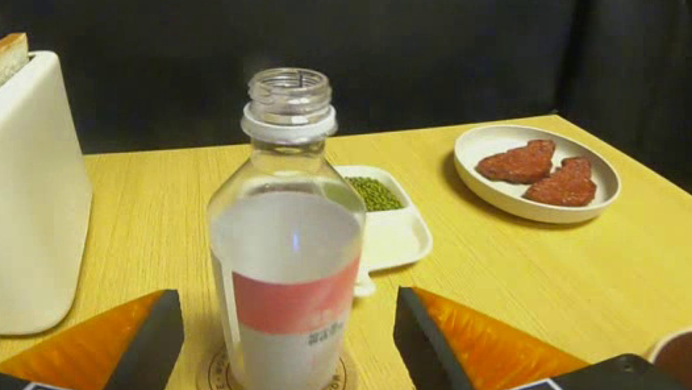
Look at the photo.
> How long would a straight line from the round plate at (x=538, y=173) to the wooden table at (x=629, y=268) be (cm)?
Roughly 17 centimeters.
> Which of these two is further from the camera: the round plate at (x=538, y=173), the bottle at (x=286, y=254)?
The farther one is the round plate.
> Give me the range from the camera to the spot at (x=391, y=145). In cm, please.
About 54 centimeters.
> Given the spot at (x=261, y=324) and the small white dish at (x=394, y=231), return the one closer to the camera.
Should be the spot at (x=261, y=324).
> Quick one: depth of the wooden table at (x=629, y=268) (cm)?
About 34 centimeters.
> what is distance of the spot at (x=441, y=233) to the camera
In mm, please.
It's roughly 385 millimeters from the lens.
